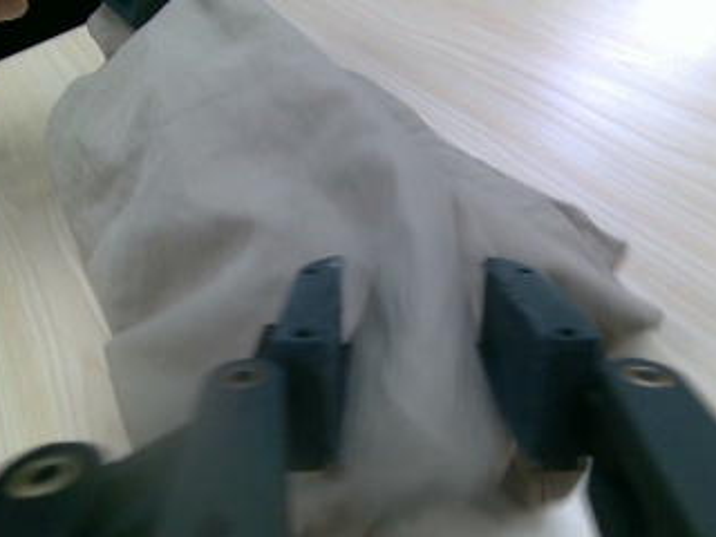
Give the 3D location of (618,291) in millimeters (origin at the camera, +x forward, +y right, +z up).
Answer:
(193, 106, -10)

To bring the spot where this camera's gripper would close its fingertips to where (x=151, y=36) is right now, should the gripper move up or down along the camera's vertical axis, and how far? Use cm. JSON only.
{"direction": "up", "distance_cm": 11.1}

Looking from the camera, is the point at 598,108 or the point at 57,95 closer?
the point at 598,108

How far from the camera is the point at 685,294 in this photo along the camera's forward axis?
0.659 feet

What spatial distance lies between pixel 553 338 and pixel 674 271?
174 millimetres

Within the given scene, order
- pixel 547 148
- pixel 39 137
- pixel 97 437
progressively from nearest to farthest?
pixel 97 437, pixel 547 148, pixel 39 137

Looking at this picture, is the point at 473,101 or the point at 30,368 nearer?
the point at 30,368

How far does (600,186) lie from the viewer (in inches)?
9.62

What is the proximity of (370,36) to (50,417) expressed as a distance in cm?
32.6

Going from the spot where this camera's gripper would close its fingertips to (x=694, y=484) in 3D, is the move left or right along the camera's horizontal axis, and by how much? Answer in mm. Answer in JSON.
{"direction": "right", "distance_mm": 22}

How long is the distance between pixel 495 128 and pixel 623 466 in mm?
255

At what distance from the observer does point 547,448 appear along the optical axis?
0.075 meters

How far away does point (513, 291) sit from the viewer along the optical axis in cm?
8.8

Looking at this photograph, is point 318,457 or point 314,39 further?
point 314,39

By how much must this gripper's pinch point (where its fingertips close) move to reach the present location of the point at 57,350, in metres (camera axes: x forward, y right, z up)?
(0.127, -0.158, -0.033)

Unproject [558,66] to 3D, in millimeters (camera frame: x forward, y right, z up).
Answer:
(314, 131, 133)

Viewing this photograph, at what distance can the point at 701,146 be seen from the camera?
250 millimetres

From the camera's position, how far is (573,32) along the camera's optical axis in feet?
1.098

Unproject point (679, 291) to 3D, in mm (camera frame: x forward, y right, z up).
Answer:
(202, 137, -10)

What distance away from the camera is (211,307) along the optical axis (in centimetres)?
17.2

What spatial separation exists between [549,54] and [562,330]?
1.007 feet

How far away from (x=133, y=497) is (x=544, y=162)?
258 millimetres

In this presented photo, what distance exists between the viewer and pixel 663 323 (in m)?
0.195

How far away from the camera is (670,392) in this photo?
0.207 feet

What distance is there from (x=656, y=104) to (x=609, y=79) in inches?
1.37

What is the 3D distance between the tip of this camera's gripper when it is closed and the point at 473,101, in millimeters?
230

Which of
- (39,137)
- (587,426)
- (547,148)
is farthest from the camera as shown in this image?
(39,137)
